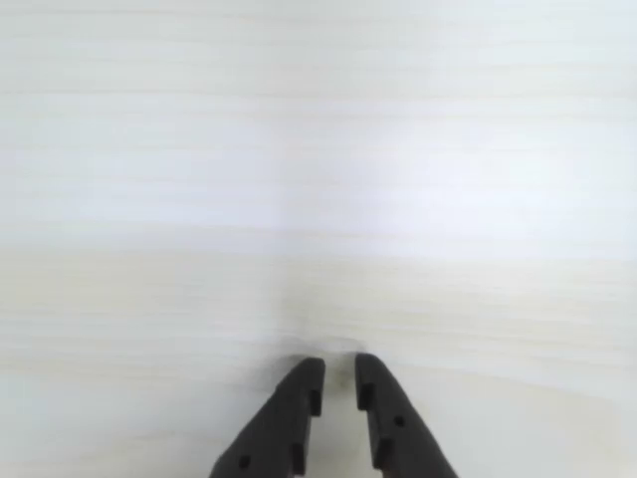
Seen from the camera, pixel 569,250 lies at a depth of 12.4 cm.
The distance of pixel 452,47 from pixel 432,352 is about 11.0 cm.
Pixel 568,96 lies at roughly 12.1 cm from the camera.
